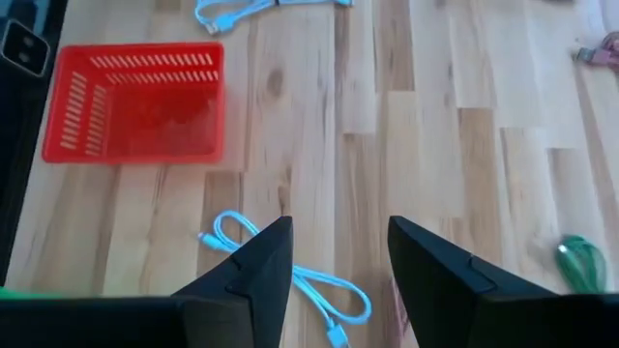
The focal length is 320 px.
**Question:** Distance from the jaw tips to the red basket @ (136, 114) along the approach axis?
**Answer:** 9.4 in.

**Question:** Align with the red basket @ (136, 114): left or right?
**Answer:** From what I can see, left.

